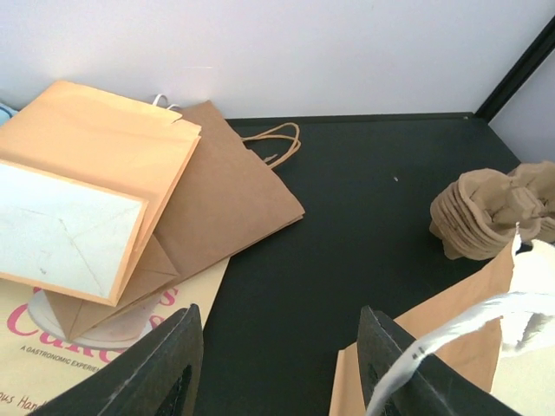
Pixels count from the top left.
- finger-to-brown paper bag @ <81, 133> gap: 42.0 centimeters
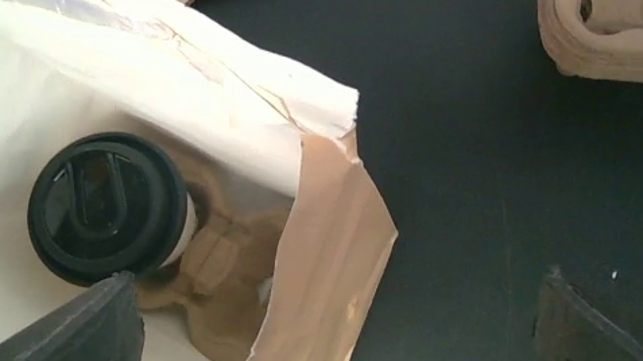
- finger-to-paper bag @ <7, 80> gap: 24.7 centimeters
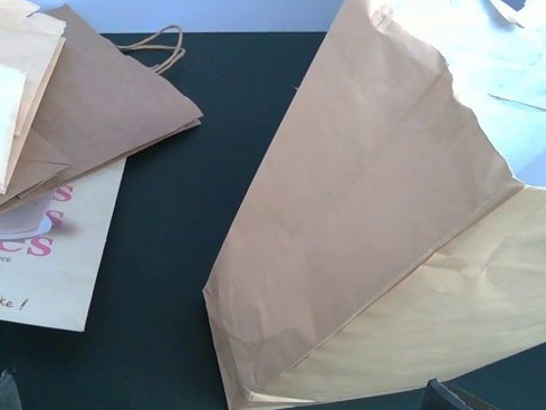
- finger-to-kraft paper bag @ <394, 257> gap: 9.9 centimeters
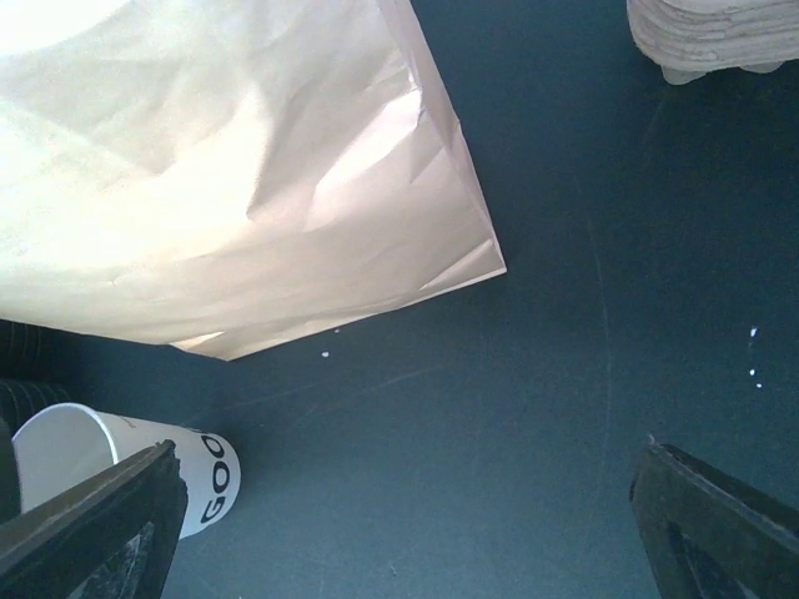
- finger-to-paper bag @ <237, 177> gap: 8.3 centimeters
